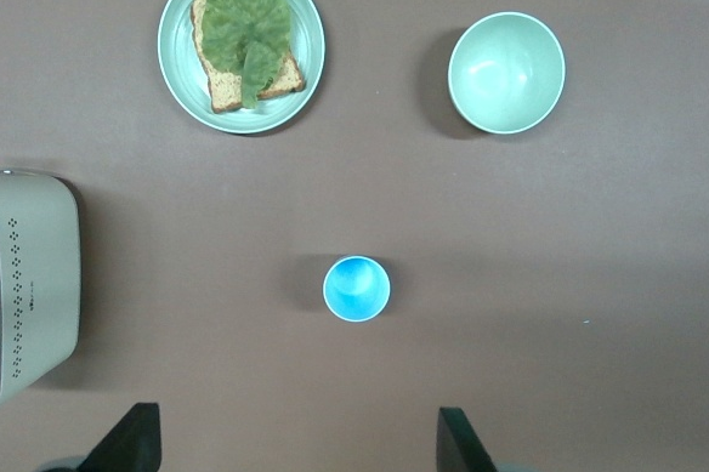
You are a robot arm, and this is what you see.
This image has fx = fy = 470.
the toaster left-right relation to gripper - Left
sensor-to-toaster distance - 45.9cm
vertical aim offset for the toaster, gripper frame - Up: 6.5cm
